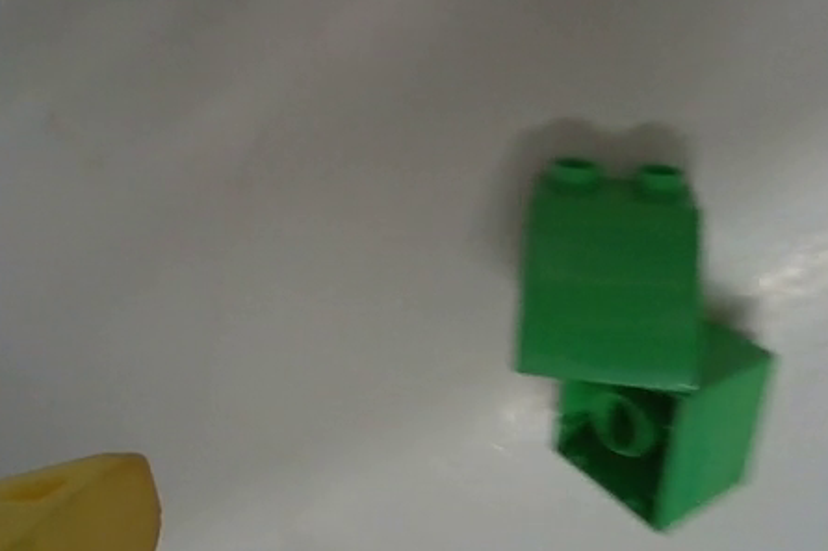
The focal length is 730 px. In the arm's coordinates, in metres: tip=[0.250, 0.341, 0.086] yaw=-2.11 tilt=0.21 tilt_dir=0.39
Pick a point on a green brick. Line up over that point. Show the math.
Green brick: pixel (667, 453)
Spot straight below the gripper: (534, 354)
Error right in the image ~ 0.026 m
Error up in the image ~ -0.023 m
Image right, in the arm's axes = (cos(yaw), sin(yaw)) = (cos(-2.11), sin(-2.11)) = (-0.513, -0.858)
Image up, in the arm's axes = (-sin(yaw), cos(yaw)) = (0.858, -0.513)
Move = error right * image right + error up * image up = 0.026 * (-0.513, -0.858) + (-0.023) * (0.858, -0.513) = (-0.033, -0.011) m
Goal = tip + move = (0.250, 0.341) + (-0.033, -0.011) = (0.217, 0.330) m
Distance to move = sqrt((-0.033)**2 + (-0.011)**2) = 0.035 m
Lined up already (within 0.02 m)? 0.035 >= 0.02, so no
